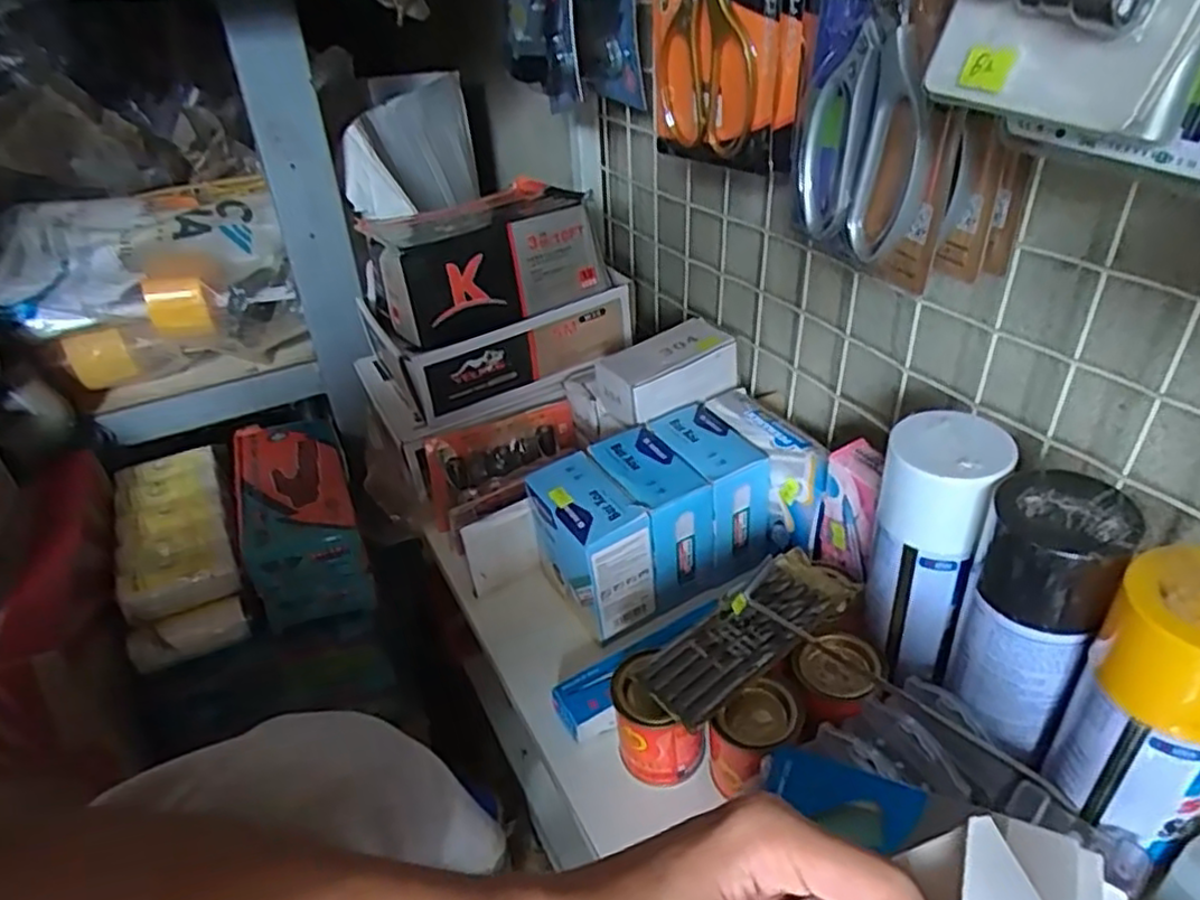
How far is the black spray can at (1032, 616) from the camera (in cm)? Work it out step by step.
Opposite edges: (1098, 479), (983, 729)
Physical span: about 14.3 cm
Span in the image = sqrt((1098 - 983)^2 + (729 - 479)^2) = 275 px
Focal length: about 750 px
Depth = focal length * physical span / span in the image = 750 * 14.3 / 275 = 39.0 cm
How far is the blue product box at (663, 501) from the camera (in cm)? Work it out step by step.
Opposite edges: (630, 428), (701, 589)
Physical span: about 13.9 cm
Span in the image = sqrt((701 - 630)^2 + (589 - 428)^2) = 176 px
Depth = focal length * physical span / span in the image = 750 * 13.9 / 176 = 59.2 cm
